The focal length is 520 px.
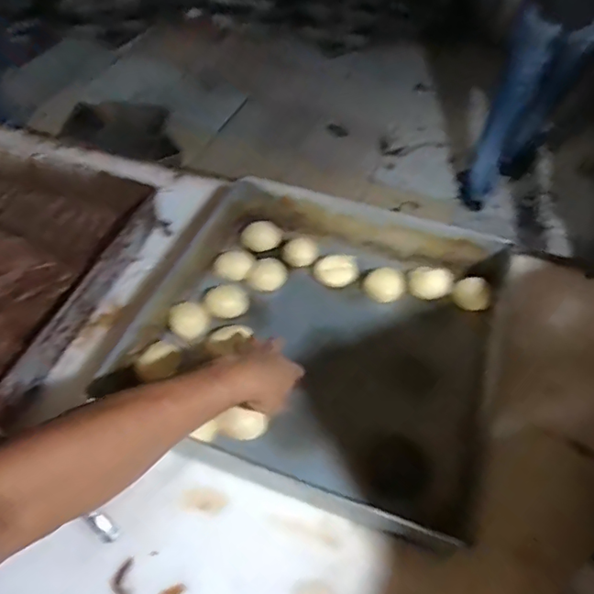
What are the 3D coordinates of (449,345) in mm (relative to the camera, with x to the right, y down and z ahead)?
(203, 64, 688)

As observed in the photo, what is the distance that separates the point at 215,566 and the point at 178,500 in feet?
0.245

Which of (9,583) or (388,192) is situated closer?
(9,583)

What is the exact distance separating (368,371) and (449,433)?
126 millimetres

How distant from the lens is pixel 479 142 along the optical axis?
2.063 metres

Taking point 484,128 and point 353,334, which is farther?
point 484,128

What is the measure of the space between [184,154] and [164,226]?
1.502 meters

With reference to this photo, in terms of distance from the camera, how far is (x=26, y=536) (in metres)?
0.344

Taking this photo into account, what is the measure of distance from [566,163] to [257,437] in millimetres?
2419

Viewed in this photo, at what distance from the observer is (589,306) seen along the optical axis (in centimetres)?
73.6

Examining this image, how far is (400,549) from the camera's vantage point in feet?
1.704

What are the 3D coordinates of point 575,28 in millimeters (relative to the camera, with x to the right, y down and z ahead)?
(929, -895, 1725)

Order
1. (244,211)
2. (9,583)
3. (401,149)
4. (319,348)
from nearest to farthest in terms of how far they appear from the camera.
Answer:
(9,583) → (319,348) → (244,211) → (401,149)

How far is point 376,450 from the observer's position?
61.6cm

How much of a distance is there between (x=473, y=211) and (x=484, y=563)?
1792 mm

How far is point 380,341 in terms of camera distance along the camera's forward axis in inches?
27.72

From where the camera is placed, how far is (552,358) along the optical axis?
0.689 metres

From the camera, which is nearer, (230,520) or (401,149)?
(230,520)

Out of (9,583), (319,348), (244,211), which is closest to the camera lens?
(9,583)

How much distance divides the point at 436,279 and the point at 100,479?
1.684 feet

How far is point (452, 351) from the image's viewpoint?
0.684m

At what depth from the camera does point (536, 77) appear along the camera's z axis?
73.07 inches

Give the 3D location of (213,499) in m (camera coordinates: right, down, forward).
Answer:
(-0.087, 0.208, 0.533)
